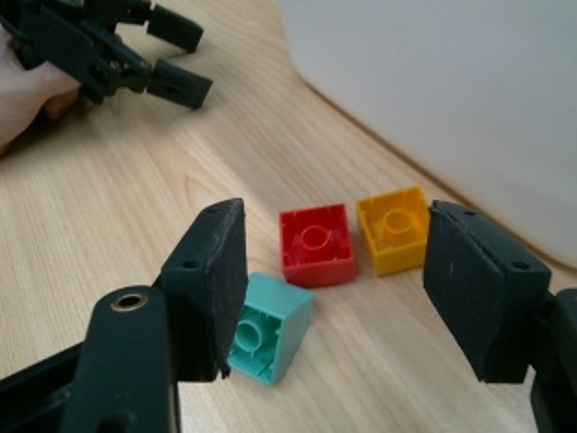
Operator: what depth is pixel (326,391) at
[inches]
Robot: Depth: 6.4in.
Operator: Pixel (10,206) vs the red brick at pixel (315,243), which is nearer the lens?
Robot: It looks like the red brick at pixel (315,243) is nearer.
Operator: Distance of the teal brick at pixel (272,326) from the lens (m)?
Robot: Close to 0.167m.
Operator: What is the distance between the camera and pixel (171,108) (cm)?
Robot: I'd say 30.1cm.
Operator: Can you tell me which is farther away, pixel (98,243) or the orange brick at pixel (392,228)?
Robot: Pixel (98,243) is deeper.
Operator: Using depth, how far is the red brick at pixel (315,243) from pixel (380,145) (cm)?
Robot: Looks like 8.7cm.
